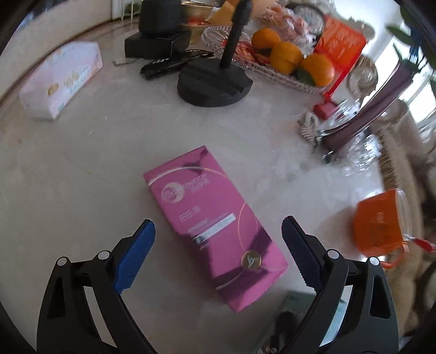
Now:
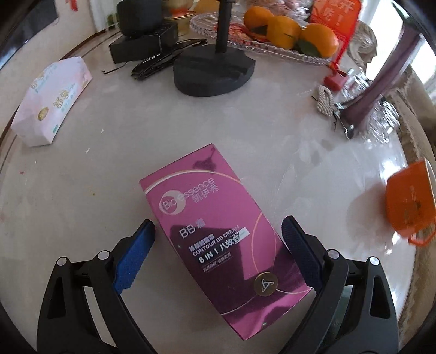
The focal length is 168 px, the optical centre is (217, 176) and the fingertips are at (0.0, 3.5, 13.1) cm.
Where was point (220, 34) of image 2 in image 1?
[226, 51]
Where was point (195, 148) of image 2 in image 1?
[192, 148]
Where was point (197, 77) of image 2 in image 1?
[199, 88]
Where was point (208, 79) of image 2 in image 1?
[208, 91]
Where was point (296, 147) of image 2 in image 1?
[275, 163]
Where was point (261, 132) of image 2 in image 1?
[246, 145]
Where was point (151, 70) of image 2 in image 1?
[160, 72]
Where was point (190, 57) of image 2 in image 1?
[196, 68]
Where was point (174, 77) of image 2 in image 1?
[178, 83]
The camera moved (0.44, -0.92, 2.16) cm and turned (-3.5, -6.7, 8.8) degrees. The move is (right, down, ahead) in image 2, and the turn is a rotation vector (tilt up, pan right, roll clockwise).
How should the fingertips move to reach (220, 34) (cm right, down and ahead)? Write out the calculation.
In image 1: (226, 51)
Lens distortion: too large to triangulate
Depth by eye ≈ 15.4 cm
Right of the camera ≈ 0.3 cm
Down from the camera ≈ -17.9 cm
From the fingertips = (right, down, depth) - fingertips = (0.3, -17.9, 15.4) - (0.0, 3.5, 13.1) = (0.3, -21.4, 2.3) cm
Would the fingertips close on that exact spot? no
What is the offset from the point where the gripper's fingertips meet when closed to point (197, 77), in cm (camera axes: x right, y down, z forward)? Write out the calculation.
In image 1: (199, 88)
Lens distortion: too large to triangulate
Depth by eye ≈ 16.2 cm
Right of the camera ≈ -2.2 cm
Down from the camera ≈ -11.1 cm
From the fingertips = (right, down, depth) - fingertips = (-2.2, -11.1, 16.2) - (0.0, 3.5, 13.1) = (-2.2, -14.6, 3.1) cm
Would the fingertips close on that exact spot? no
